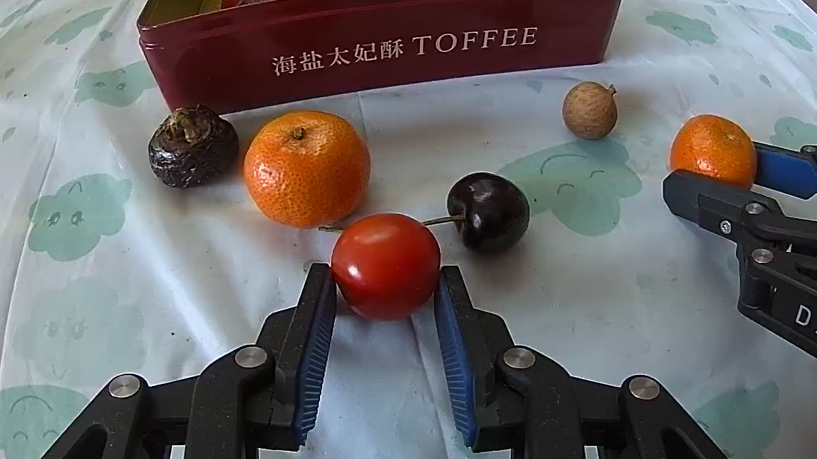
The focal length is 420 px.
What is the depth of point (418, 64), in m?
0.188
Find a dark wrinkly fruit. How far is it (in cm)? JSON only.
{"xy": [195, 144], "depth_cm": 14.8}
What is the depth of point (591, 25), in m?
0.186
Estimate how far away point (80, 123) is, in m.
0.187
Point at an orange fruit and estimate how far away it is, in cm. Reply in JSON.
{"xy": [305, 165], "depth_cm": 12.8}
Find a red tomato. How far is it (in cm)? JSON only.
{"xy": [386, 259], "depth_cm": 10.8}
